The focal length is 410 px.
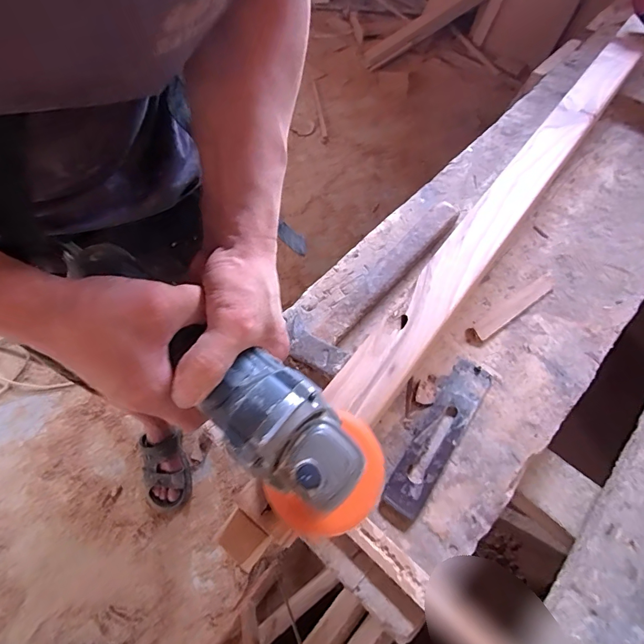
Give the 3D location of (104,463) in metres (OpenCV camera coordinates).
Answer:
(-0.571, 0.370, 1.063)

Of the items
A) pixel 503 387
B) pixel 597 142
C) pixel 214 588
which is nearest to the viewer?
pixel 503 387

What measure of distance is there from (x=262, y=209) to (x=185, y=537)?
3.125 feet

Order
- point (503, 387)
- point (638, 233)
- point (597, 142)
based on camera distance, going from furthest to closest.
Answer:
1. point (597, 142)
2. point (638, 233)
3. point (503, 387)

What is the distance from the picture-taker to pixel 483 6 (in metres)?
1.898

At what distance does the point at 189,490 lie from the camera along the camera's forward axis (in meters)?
1.025

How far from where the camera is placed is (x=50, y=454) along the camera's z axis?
107.2 cm

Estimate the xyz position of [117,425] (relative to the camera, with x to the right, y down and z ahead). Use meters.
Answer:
(-0.560, 0.284, 1.109)

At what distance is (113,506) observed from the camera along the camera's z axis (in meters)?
1.011

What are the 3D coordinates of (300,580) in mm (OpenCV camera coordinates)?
(-48, 582, 914)

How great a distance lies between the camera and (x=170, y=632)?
874 millimetres

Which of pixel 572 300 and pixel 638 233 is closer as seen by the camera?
pixel 572 300

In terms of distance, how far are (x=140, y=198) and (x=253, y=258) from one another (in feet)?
0.682

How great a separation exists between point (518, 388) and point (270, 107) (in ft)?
1.187

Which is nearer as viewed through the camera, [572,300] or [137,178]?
[137,178]

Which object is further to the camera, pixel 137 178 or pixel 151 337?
pixel 137 178

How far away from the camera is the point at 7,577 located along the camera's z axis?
947mm

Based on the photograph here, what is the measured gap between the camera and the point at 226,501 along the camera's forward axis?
3.292 ft

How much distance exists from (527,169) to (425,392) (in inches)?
12.36

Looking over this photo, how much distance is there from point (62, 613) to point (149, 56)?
1.162 meters

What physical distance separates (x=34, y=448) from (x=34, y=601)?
1.167ft

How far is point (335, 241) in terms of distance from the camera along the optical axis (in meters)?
1.393

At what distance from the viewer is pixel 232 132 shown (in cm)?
28.4
